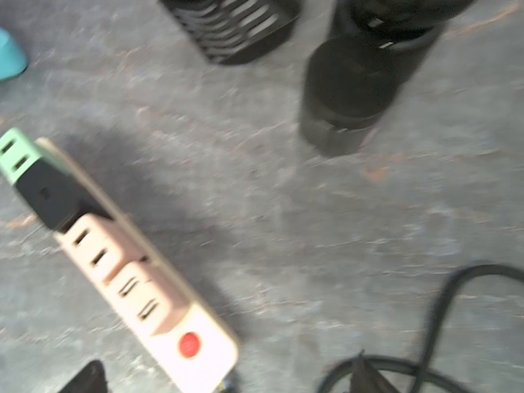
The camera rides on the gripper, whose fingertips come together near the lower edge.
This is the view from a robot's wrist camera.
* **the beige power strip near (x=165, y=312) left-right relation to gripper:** left
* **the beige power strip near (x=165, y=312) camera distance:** 17.9 centimeters
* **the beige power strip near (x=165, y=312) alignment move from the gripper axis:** left by 3.6 centimeters, down by 4.3 centimeters
